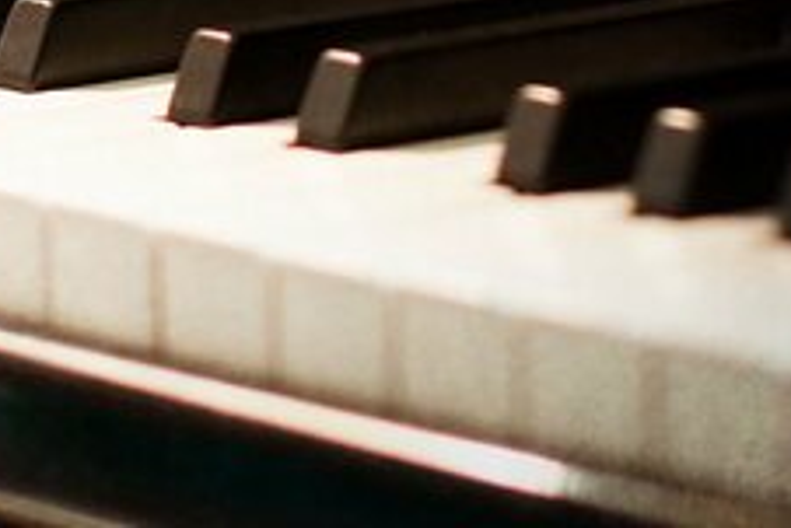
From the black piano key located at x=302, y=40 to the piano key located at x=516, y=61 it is 3.5 centimetres.
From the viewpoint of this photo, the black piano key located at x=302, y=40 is 82.5 centimetres away.
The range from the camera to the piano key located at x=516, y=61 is 81.0 centimetres.
